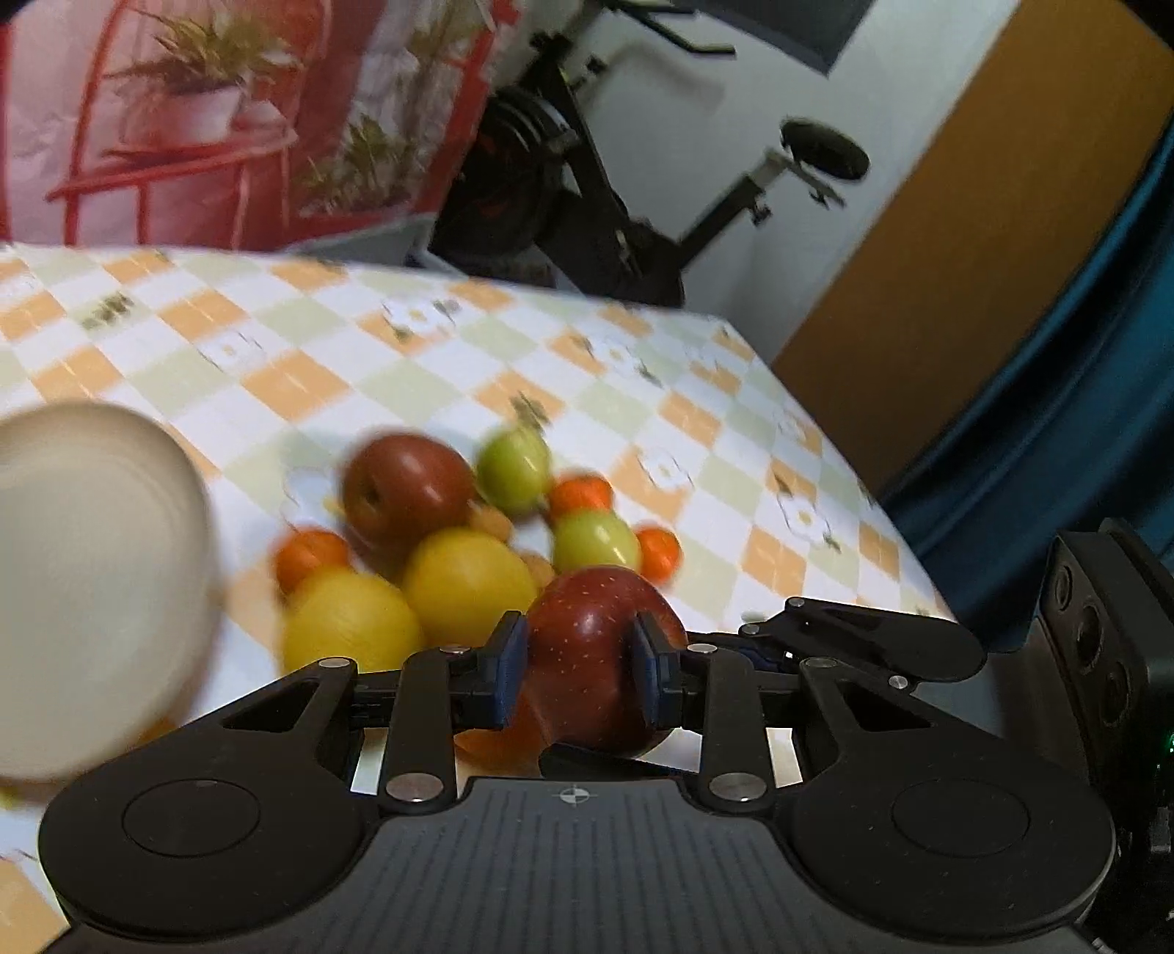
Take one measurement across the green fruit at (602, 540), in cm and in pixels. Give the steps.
Actual size ~ 4.3 cm
Endpoints: (554, 542), (638, 540)
Size in pixels = sqrt((638 - 554)**2 + (542 - 540)**2) = 84 px
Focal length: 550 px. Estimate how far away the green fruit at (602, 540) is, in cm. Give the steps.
Depth = focal length * actual size / size in pixels = 550 * 4.3 / 84 = 28.2 cm
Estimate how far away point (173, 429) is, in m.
0.246
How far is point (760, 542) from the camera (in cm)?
38.5
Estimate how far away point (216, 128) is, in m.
0.555
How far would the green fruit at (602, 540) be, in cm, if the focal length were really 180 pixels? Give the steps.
Depth = focal length * actual size / size in pixels = 180 * 4.3 / 84 = 9.2 cm
